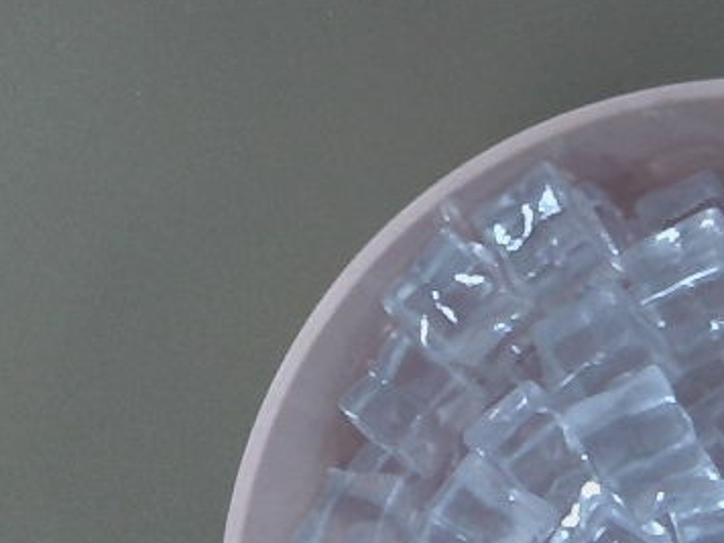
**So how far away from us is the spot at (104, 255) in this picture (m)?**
0.292 m.

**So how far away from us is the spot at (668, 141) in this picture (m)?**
0.188 m.

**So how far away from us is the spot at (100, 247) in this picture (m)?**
0.292 m.

